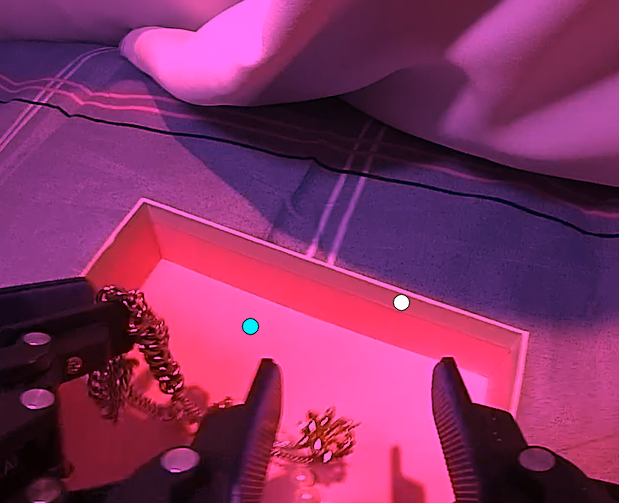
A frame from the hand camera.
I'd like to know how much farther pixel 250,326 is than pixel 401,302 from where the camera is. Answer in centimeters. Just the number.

3.6

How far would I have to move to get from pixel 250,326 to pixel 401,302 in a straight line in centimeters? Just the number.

8.1

